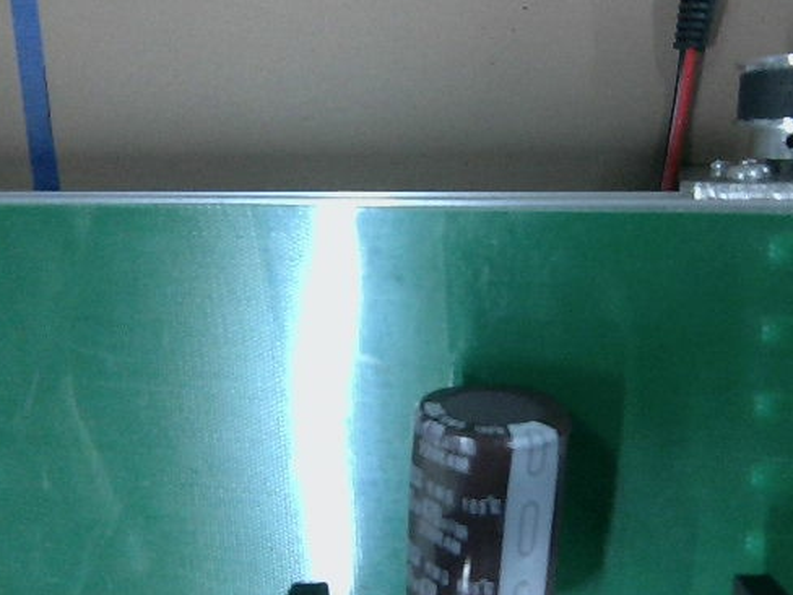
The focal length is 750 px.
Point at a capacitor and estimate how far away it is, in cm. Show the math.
Position in the image: (488, 464)
Edges: (410, 530), (555, 543)
Span in the image = √((555 - 410)² + (543 - 530)²) = 146 px
Real span ≈ 2.9 cm
Depth = focal length · real span / span in the image = 750 · 2.9 / 146 = 14.9 cm
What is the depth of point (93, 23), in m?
0.234
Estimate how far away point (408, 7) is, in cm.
21.1
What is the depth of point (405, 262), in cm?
16.0
